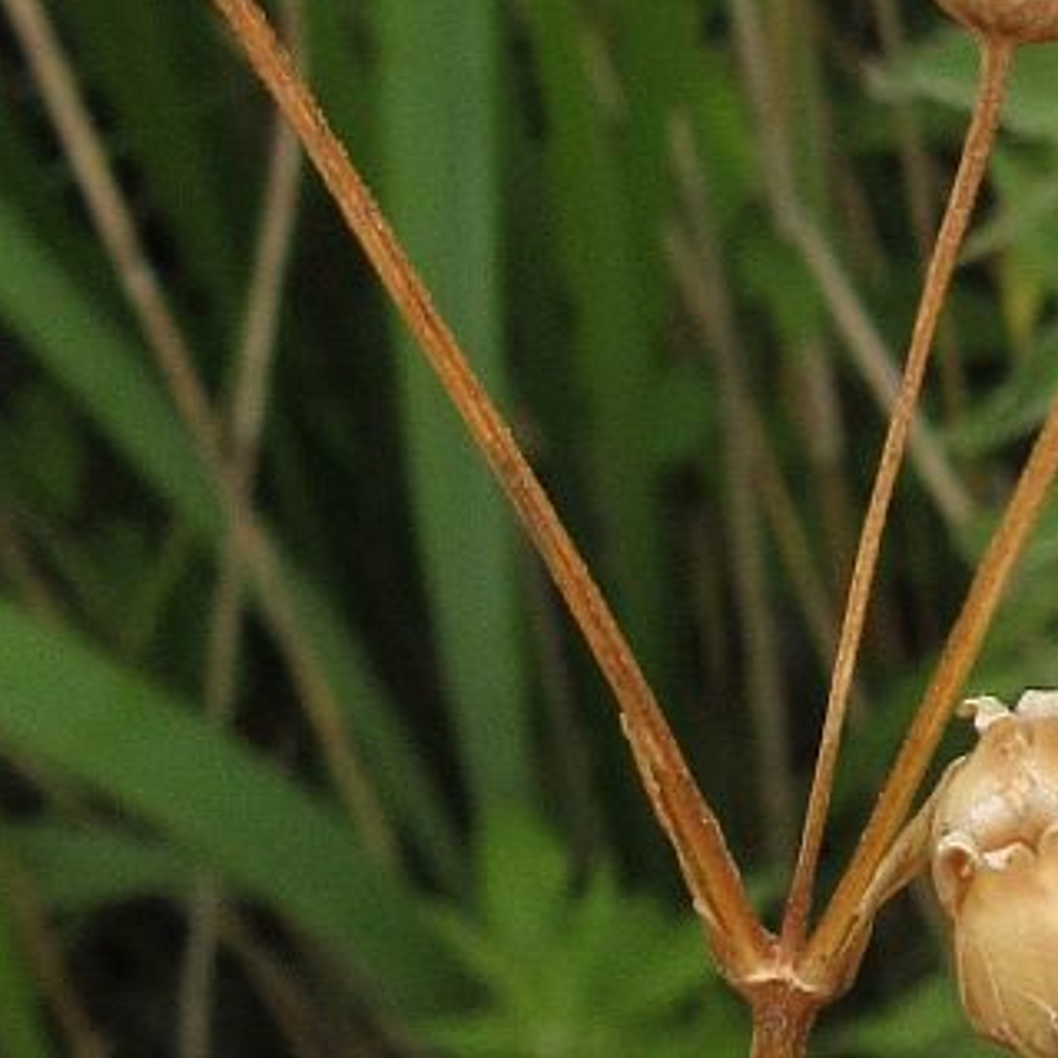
What's the depth to the branching stem at <893, 459>? Use cm.

24.7 centimeters

What's the real length of the branching stem at <893, 459>, longest dimension? Use cm.

4.0 centimeters

For this image, determine the depth of the thin twig at <459, 376>. Use cm.

24.9 centimeters

